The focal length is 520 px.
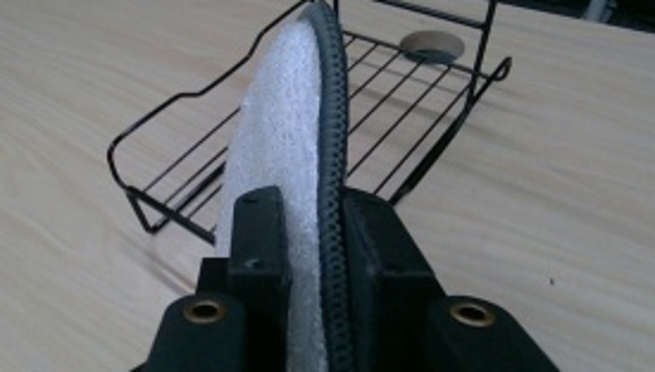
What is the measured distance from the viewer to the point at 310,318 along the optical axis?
0.284 ft

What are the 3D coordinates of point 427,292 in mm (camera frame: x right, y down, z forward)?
(14, 15, 77)

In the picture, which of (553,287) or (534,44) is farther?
(534,44)

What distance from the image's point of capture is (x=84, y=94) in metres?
0.39

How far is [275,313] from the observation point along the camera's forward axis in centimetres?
7.7

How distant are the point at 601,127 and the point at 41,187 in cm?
36.0

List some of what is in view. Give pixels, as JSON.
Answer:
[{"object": "wire rack", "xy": [372, 108]}]

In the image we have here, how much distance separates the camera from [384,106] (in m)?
0.37

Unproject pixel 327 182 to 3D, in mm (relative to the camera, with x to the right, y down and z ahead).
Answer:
(0, -1, 99)

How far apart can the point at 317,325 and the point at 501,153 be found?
0.890ft

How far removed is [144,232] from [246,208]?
8.74 inches

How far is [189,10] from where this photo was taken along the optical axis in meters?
0.48

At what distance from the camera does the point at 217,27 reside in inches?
17.73

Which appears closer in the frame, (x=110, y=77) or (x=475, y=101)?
(x=475, y=101)

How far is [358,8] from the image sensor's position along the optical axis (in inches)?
18.13

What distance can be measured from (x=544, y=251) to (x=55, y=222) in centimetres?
28.0

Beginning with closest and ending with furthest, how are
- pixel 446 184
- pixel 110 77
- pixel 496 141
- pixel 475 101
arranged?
pixel 446 184 → pixel 496 141 → pixel 475 101 → pixel 110 77

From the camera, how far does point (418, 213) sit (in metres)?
0.30
